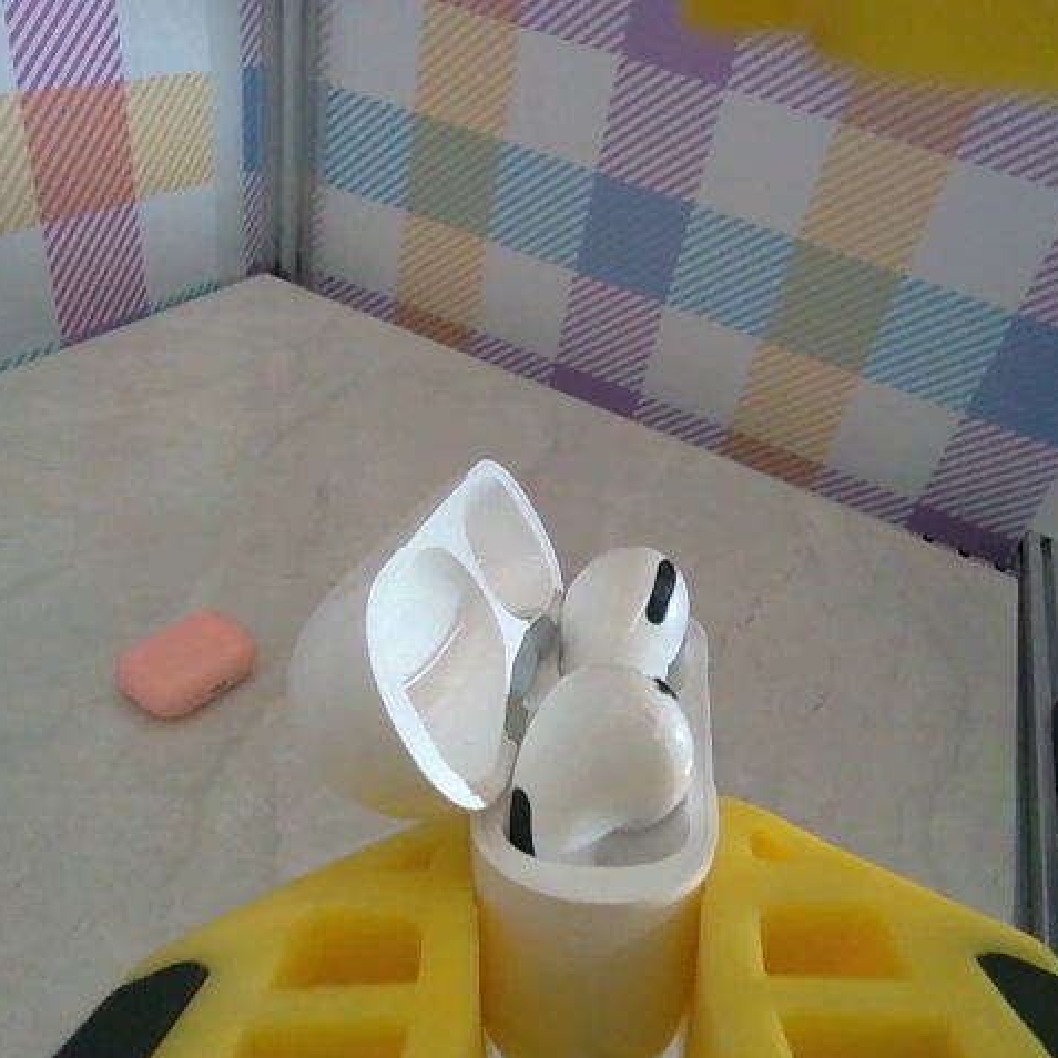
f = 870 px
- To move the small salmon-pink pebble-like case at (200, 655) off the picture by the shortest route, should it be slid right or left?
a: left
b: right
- a
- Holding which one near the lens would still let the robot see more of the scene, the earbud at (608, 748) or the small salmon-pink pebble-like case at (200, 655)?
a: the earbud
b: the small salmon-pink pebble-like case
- a
